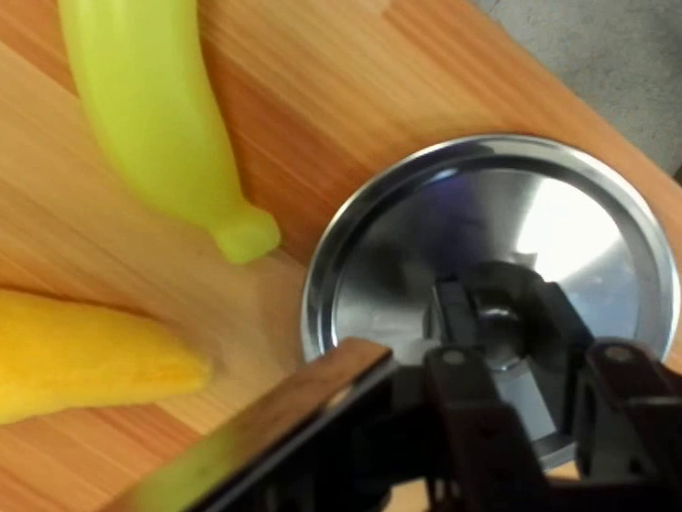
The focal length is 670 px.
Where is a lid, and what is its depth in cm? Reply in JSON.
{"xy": [499, 196], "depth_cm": 17.3}
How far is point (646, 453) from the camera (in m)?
0.093
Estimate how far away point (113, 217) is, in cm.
17.9
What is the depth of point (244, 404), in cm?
19.6
